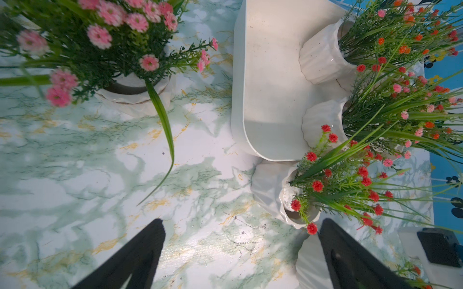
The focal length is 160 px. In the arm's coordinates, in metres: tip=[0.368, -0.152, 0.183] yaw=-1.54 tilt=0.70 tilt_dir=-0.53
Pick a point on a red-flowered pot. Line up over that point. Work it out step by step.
Red-flowered pot: pixel (272, 192)
Spot straight below the gripper: (194, 183)
Offset right in the picture ≈ 0.095 m
Offset up in the picture ≈ -0.010 m
Picture right, in the arm's axes = (cos(yaw), sin(yaw)) = (cos(-1.54), sin(-1.54)) = (0.031, -1.000)
Picture up, in the arm's axes = (-sin(yaw), cos(yaw)) = (1.000, 0.031)
Move = offset right * picture right + offset up * picture up = 0.095 * (0.031, -1.000) + (-0.010) * (1.000, 0.031) = (-0.007, -0.095) m
Target = tip + move = (0.368, -0.152) + (-0.007, -0.095) = (0.361, -0.247) m
Distance to move = sqrt((-0.007)^2 + (-0.095)^2) = 0.095 m
Lined up before the move (within 0.02 m)? 0.095 >= 0.02, so no
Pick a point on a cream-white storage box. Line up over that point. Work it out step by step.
Cream-white storage box: pixel (270, 75)
Spot straight below the gripper: (194, 183)
Offset right in the picture ≈ 0.135 m
Offset up in the picture ≈ 0.180 m
Picture right, in the arm's axes = (cos(yaw), sin(yaw)) = (cos(-1.54), sin(-1.54)) = (0.031, -1.000)
Picture up, in the arm's axes = (-sin(yaw), cos(yaw)) = (1.000, 0.031)
Move = offset right * picture right + offset up * picture up = 0.135 * (0.031, -1.000) + 0.180 * (1.000, 0.031) = (0.184, -0.129) m
Target = tip + move = (0.368, -0.152) + (0.184, -0.129) = (0.552, -0.281) m
Distance to move = sqrt(0.184^2 + (-0.129)^2) = 0.225 m
Lined up before the move (within 0.02 m)? 0.225 >= 0.02, so no
